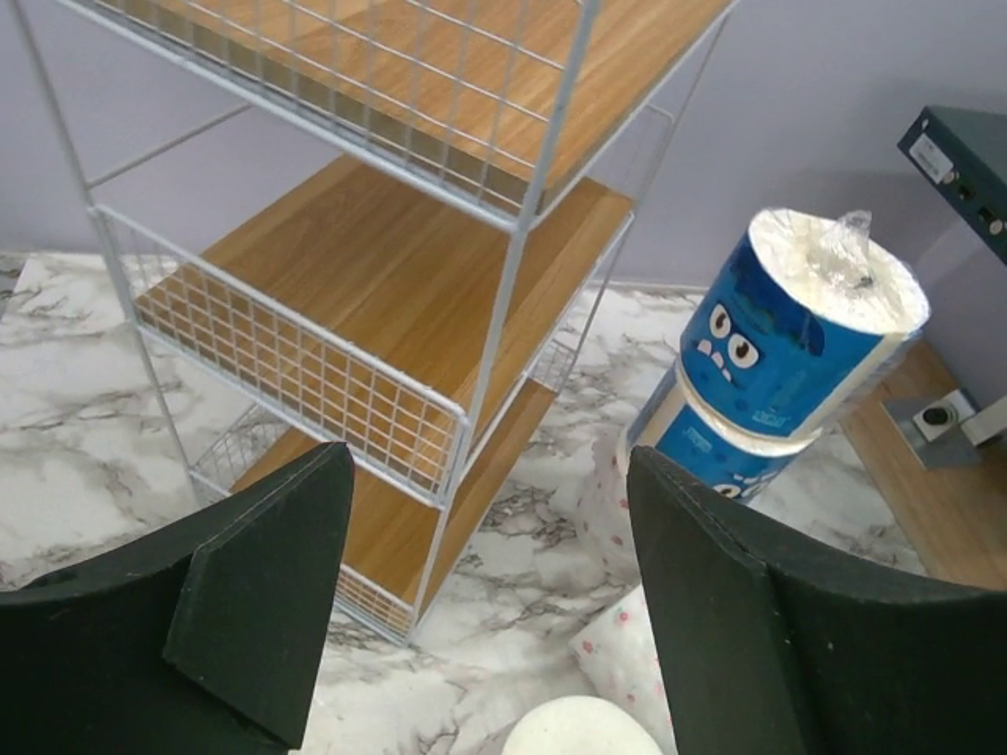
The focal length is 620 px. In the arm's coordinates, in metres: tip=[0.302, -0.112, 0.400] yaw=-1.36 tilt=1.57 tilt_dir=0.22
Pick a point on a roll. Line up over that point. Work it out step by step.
Roll: at (812, 313)
Spot straight below the gripper: (374, 747)
Error right in the picture ≈ 0.188 m
Error up in the picture ≈ 0.160 m
Picture right, in the arm's axes = (cos(yaw), sin(yaw)) = (cos(-1.36), sin(-1.36)) = (0.209, -0.978)
Picture up, in the arm's axes = (-sin(yaw), cos(yaw)) = (0.978, 0.209)
Move = error right × picture right + error up × picture up = 0.188 × (0.209, -0.978) + 0.160 × (0.978, 0.209) = (0.196, -0.150) m
New position = tip + move = (0.302, -0.112) + (0.196, -0.150) = (0.498, -0.262) m
Length of the move = √(0.196² + (-0.150)²) = 0.247 m
Already lined up (within 0.02 m)? 0.247 ≥ 0.02, so no
